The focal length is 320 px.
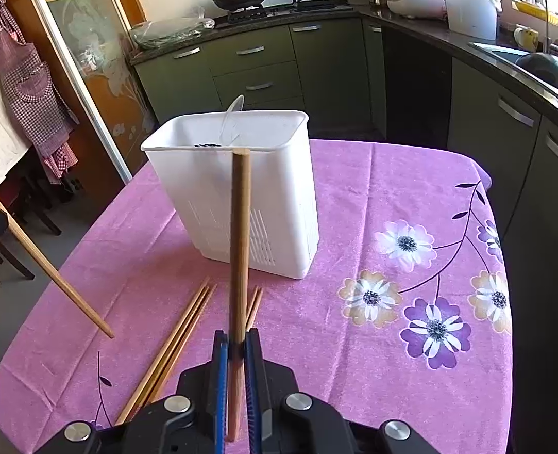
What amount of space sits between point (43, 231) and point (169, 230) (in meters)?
2.077

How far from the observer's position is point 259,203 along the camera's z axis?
25.8 cm

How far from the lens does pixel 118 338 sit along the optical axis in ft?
0.996

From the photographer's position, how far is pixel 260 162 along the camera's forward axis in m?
0.225

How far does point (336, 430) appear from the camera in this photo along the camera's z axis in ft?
0.215

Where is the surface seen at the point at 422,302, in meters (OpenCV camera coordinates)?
(0.143, 0.068, 0.284)

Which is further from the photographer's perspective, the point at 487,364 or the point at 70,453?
the point at 487,364

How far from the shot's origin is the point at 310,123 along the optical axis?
187.7 centimetres

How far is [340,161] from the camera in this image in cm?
47.1

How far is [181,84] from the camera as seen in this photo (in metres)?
1.628

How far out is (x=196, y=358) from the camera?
0.906ft

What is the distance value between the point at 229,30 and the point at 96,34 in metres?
0.685

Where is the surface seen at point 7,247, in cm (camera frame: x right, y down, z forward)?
(-204.9, 8.9, 177.5)

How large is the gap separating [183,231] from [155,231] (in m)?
0.045

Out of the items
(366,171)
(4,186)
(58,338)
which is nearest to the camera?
(58,338)

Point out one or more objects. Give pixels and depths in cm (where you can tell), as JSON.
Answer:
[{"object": "apron", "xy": [27, 79], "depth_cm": 89.3}, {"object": "clear spoon", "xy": [227, 124]}]

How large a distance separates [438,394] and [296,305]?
0.162 metres

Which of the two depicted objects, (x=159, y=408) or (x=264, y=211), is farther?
(x=264, y=211)
